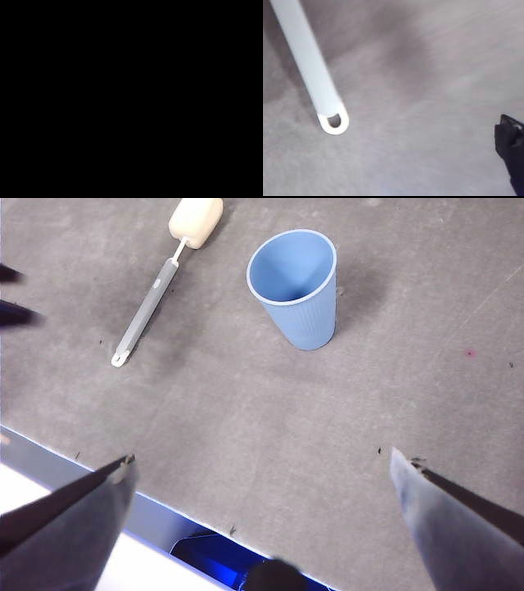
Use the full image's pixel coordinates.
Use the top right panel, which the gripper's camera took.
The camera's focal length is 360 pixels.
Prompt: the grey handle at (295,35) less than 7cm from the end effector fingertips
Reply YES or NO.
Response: NO

